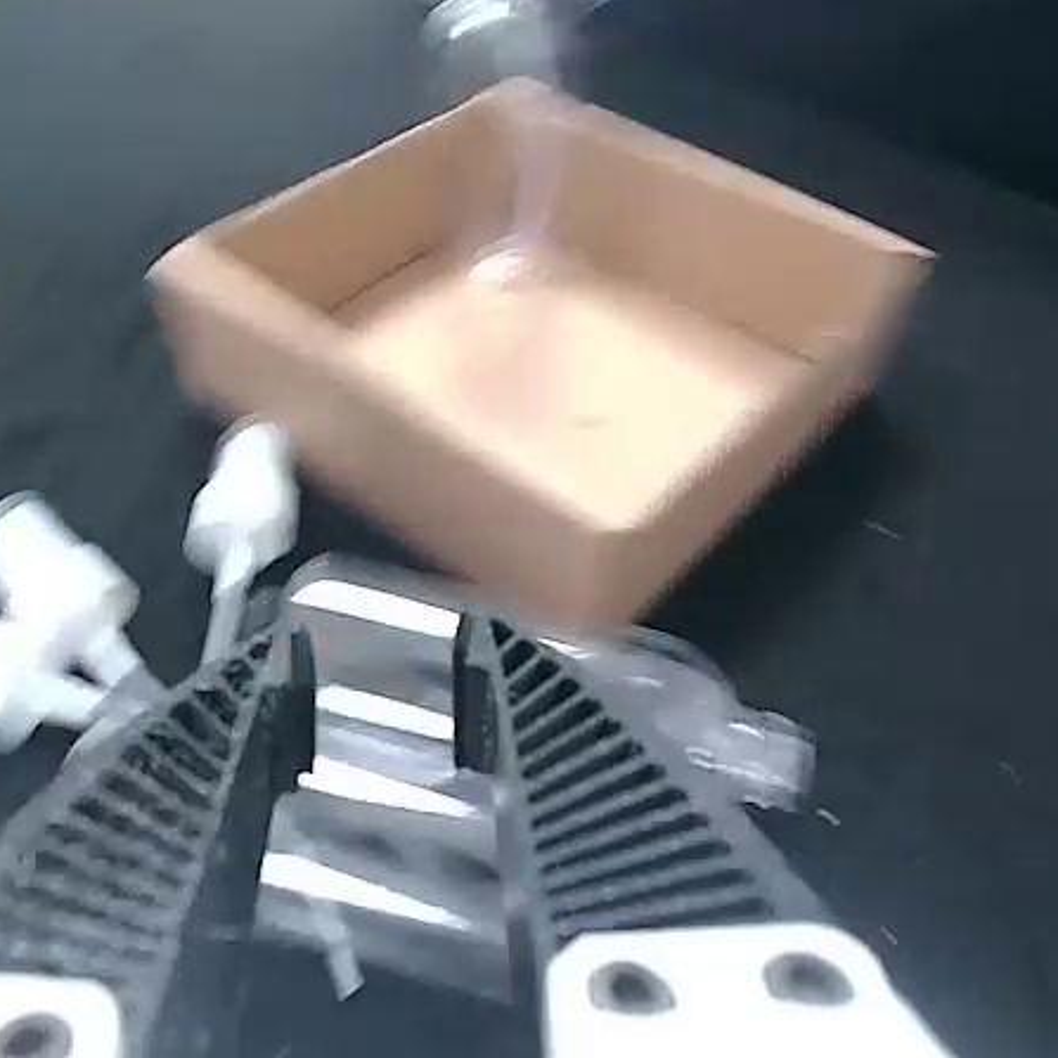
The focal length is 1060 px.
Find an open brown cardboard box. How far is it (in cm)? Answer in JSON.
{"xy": [427, 443], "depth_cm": 26.3}
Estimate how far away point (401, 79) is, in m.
0.514
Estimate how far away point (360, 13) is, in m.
0.566
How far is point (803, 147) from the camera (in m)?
0.437
